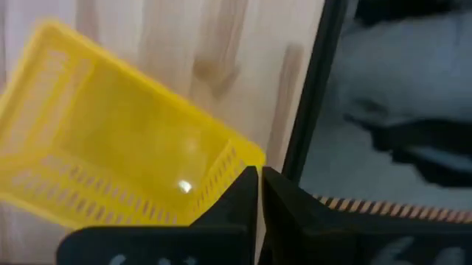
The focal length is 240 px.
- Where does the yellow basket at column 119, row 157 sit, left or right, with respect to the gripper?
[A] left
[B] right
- [A] left
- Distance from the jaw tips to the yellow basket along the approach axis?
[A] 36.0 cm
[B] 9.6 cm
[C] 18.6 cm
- [B] 9.6 cm
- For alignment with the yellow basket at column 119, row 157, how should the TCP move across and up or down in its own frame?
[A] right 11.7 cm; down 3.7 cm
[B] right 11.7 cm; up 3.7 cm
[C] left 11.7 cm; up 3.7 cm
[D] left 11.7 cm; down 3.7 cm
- [D] left 11.7 cm; down 3.7 cm
